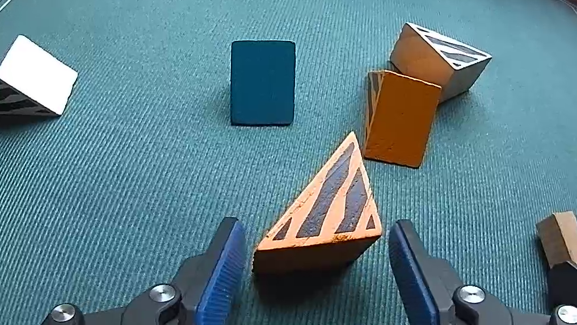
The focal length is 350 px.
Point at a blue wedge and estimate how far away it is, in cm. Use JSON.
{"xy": [263, 82], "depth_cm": 15.7}
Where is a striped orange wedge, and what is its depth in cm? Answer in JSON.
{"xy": [323, 213], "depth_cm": 10.9}
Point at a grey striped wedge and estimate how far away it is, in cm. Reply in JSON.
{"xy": [439, 59], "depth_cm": 17.5}
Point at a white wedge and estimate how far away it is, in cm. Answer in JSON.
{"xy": [30, 79], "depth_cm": 12.7}
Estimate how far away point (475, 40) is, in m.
0.251
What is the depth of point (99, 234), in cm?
11.4
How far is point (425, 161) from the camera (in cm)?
16.8
